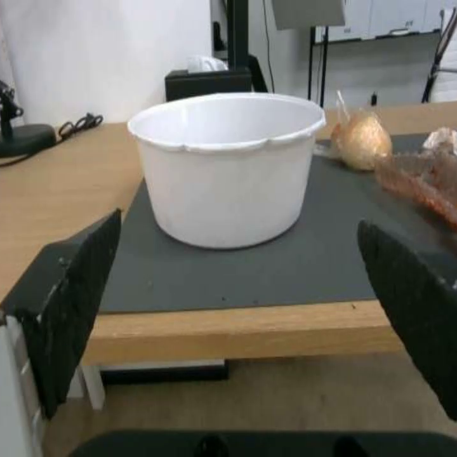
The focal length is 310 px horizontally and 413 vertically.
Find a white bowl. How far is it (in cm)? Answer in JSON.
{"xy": [226, 157], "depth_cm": 27.4}
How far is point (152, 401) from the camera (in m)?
1.135
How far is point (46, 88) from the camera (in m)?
0.840
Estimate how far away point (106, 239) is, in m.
0.114
